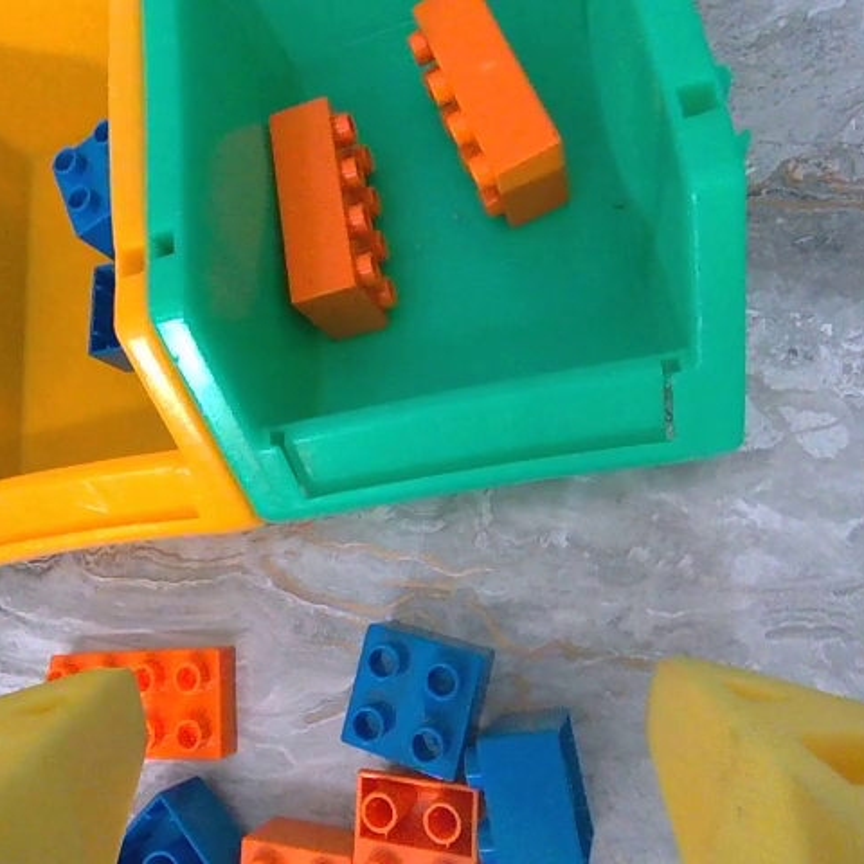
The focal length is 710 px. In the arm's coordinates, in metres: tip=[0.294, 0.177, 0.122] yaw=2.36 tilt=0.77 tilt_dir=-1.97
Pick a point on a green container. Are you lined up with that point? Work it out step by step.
Green container: at (492, 432)
Going straight down, the gripper lands at: (530, 656)
Error right in the image ≈ 0.002 m
Error up in the image ≈ 0.052 m
Image right, in the arm's axes = (cos(yaw), sin(yaw)) = (cos(2.36), sin(2.36)) = (-0.710, 0.704)
Image up, in the arm's axes = (-sin(yaw), cos(yaw)) = (-0.704, -0.710)
Move = error right × image right + error up × image up = 0.002 × (-0.710, 0.704) + 0.052 × (-0.704, -0.710) = (-0.038, -0.036) m
Target = tip + move = (0.294, 0.177) + (-0.038, -0.036) = (0.256, 0.141) m
Distance to move = √((-0.038)² + (-0.036)²) = 0.052 m
Lined up (within 0.02 m)? 0.052 ≥ 0.02, so no
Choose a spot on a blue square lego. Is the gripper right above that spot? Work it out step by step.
Blue square lego: at (418, 692)
Going straight down, the gripper lands at: (530, 656)
Error right in the image ≈ -0.025 m
Error up in the image ≈ -0.008 m
Image right, in the arm's axes = (cos(yaw), sin(yaw)) = (cos(2.36), sin(2.36)) = (-0.710, 0.704)
Image up, in the arm's axes = (-sin(yaw), cos(yaw)) = (-0.704, -0.710)
Move = error right × image right + error up × image up = -0.025 × (-0.710, 0.704) + (-0.008) × (-0.704, -0.710) = (0.023, -0.012) m
Target = tip + move = (0.294, 0.177) + (0.023, -0.012) = (0.317, 0.165) m
Distance to move = √(0.023² + (-0.012)²) = 0.026 m
Lined up (within 0.02 m)? 0.026 ≥ 0.02, so no
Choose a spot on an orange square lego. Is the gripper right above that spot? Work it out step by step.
Orange square lego: at (179, 692)
Going straight down, the gripper lands at: (530, 656)
Error right in the image ≈ -0.100 m
Error up in the image ≈ -0.009 m
Image right, in the arm's axes = (cos(yaw), sin(yaw)) = (cos(2.36), sin(2.36)) = (-0.710, 0.704)
Image up, in the arm's axes = (-sin(yaw), cos(yaw)) = (-0.704, -0.710)
Move = error right × image right + error up × image up = -0.100 × (-0.710, 0.704) + (-0.009) × (-0.704, -0.710) = (0.077, -0.064) m
Target = tip + move = (0.294, 0.177) + (0.077, -0.064) = (0.371, 0.113) m
Distance to move = √(0.077² + (-0.064)²) = 0.100 m
Lined up (within 0.02 m)? 0.100 ≥ 0.02, so no
